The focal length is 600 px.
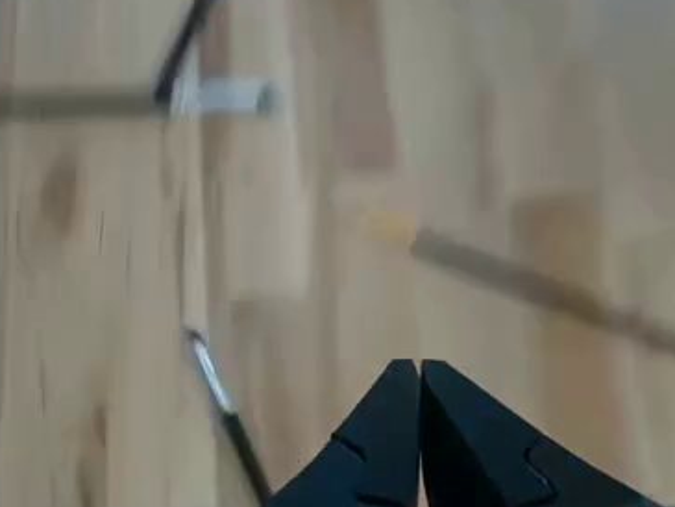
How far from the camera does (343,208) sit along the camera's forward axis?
10.30 inches

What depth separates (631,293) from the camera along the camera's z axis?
0.24m

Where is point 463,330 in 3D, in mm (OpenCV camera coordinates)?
(52, 32, 243)

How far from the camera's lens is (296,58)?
282mm

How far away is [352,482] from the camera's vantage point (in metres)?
0.06

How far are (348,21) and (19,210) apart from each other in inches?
6.79

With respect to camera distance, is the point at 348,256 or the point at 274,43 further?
the point at 274,43

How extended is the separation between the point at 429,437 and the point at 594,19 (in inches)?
10.04

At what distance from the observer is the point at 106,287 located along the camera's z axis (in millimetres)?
262

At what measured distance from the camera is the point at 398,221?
0.26m

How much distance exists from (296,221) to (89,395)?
113 mm

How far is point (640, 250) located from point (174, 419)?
0.20 metres

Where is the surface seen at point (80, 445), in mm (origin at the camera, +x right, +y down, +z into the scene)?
(-105, 78, 246)

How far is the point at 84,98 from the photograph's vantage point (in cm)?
28.6

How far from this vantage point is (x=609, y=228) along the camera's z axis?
0.25 meters

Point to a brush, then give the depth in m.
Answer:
[222, 413], 0.244 m

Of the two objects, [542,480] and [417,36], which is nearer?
[542,480]

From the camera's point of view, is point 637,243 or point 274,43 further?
point 274,43
